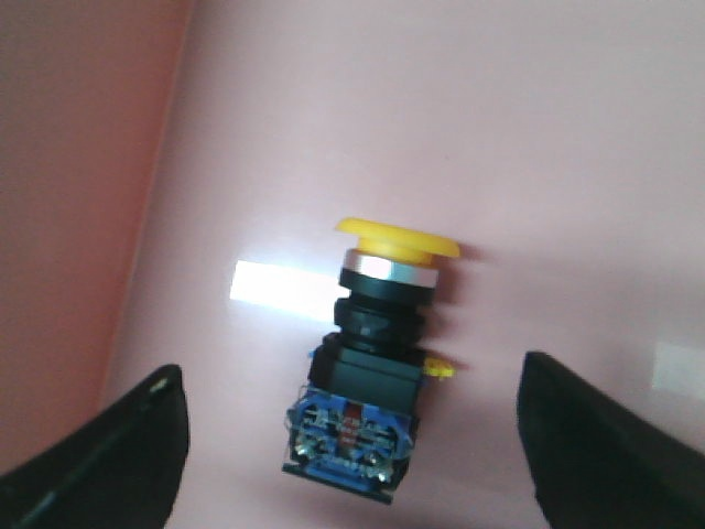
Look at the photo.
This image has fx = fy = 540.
If I'm looking through this camera, how far away is point (344, 179)?
About 19.3 cm.
Give the depth of point (18, 127) relative to the camera.
About 14.5 cm.
Give me the range from the camera to point (239, 207).
About 19.8 cm.
